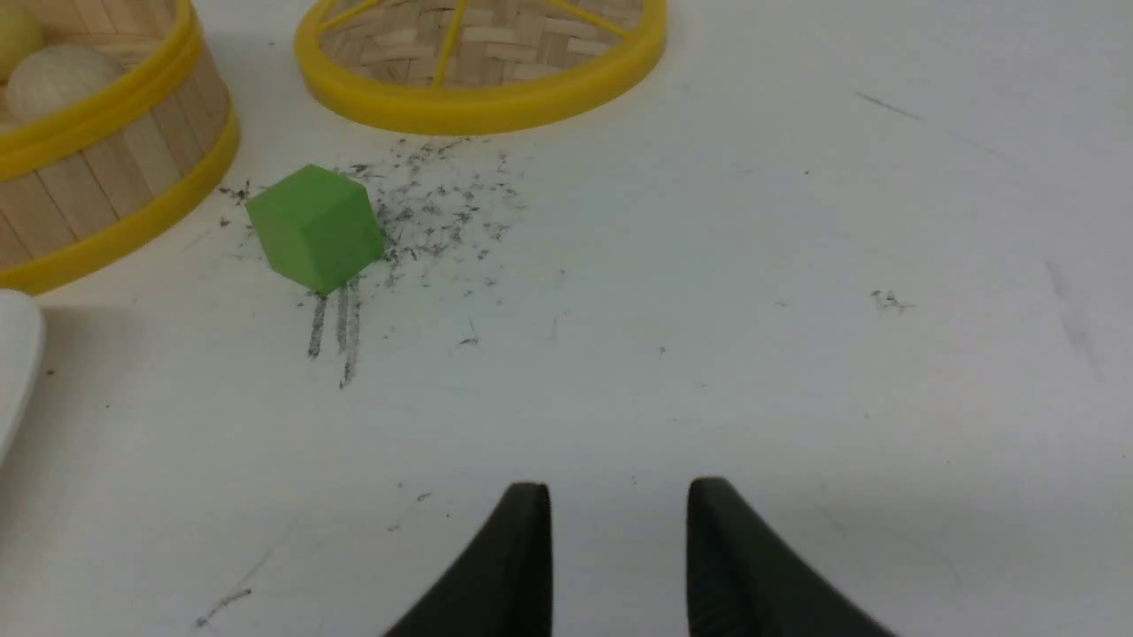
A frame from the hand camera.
Query: Next: the green block or the beige bun, which is closer to the camera?
Result: The green block is closer to the camera.
Query: Length of the straight line joining the green block at pixel [314, 225] and the beige bun at pixel [57, 80]? In millimetres, please.
Result: I get 155 mm.
Query: What gripper opening do I need for the green block? In millimetres, please.
Result: Roughly 49 mm.
